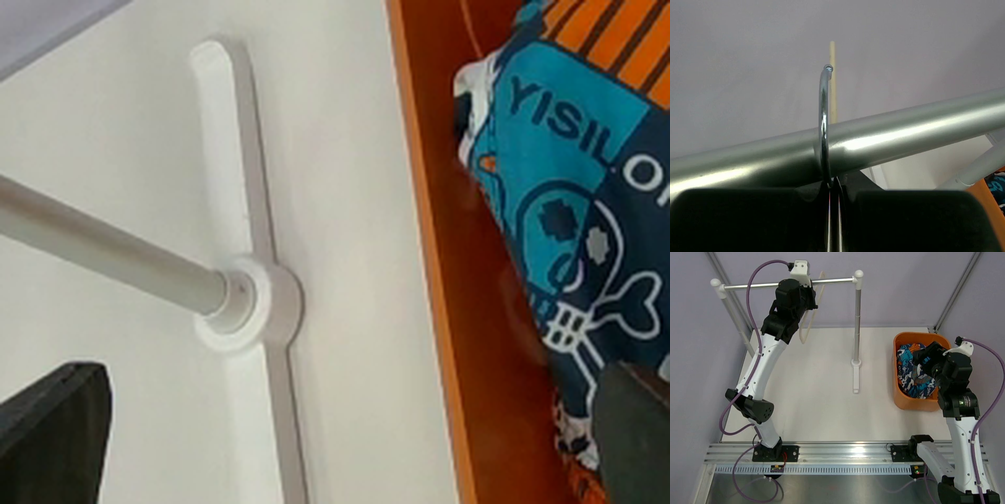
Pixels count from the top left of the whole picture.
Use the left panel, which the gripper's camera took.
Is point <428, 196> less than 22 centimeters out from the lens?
No.
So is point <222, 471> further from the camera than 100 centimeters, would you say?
No.
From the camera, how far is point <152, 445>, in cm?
Around 60.1 centimeters.
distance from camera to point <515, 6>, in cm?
Around 45.1 centimeters.
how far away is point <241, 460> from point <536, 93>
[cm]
Around 29.8 centimeters.
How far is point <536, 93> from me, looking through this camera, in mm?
Around 319 millimeters.
